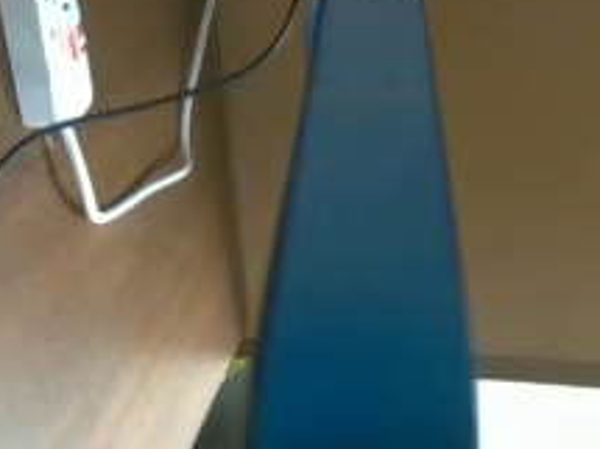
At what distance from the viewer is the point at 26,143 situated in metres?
0.58

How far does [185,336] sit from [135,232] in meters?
0.16

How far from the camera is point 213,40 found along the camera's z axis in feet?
3.07

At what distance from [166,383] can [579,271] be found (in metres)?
0.45

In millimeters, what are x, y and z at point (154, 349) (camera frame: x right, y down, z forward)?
(-124, 109, 806)

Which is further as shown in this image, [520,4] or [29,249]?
[520,4]

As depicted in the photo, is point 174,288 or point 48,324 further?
point 174,288

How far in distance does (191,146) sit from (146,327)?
0.20 metres

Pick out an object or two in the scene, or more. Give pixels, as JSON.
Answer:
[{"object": "phone", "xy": [358, 355]}]

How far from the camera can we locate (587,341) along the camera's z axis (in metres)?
0.99

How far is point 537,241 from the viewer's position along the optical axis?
3.119ft

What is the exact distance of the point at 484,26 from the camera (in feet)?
2.86

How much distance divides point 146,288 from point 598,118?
464 millimetres

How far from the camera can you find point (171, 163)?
84.3 centimetres

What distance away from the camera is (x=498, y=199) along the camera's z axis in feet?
3.09

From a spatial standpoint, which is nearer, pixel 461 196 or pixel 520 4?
pixel 520 4

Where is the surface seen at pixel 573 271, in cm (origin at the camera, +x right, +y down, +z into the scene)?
(29.5, 5.1, 95.5)

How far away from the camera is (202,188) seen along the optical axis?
0.93 metres
